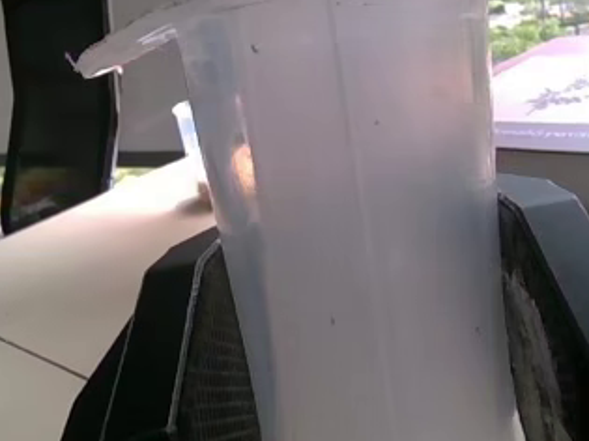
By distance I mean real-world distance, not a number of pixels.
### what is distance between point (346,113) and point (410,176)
About 0.4in apart.

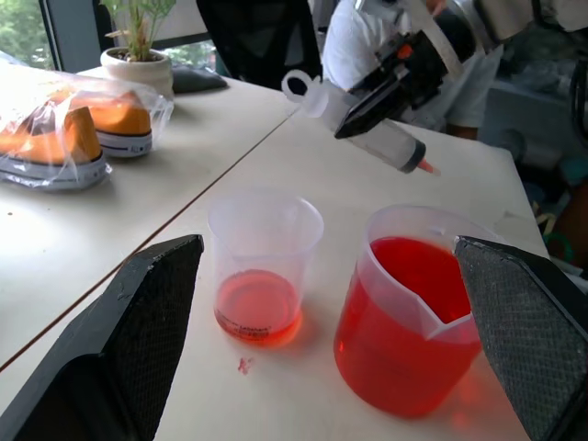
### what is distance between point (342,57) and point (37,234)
About 30.0in apart.

